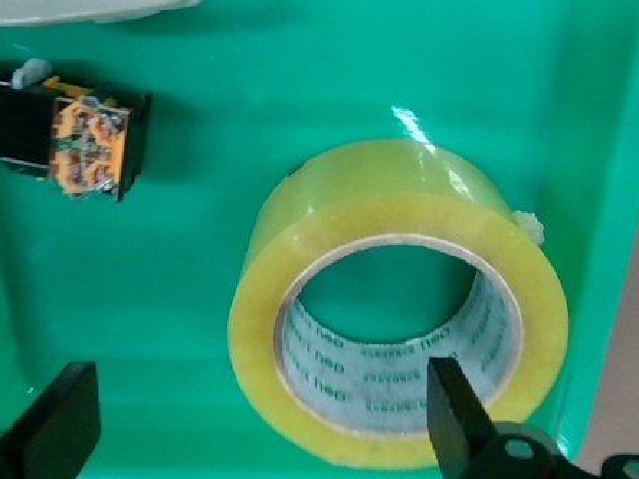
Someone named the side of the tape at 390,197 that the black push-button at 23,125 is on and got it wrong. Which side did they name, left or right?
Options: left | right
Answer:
right
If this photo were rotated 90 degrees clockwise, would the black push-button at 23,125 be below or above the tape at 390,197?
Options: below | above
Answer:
above
